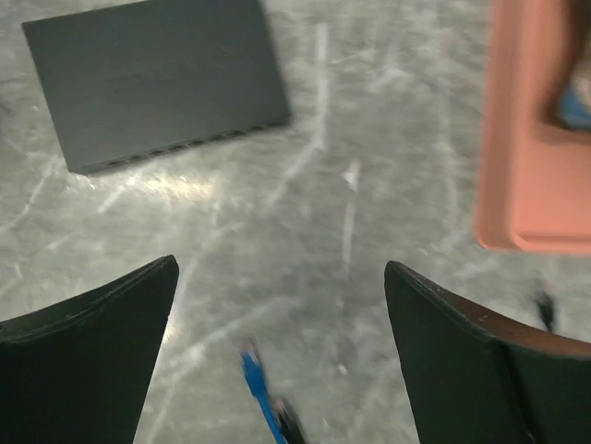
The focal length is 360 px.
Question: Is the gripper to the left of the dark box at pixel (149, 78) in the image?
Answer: nope

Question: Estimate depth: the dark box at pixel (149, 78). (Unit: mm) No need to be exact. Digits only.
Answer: 247

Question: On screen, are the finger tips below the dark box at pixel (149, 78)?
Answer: yep

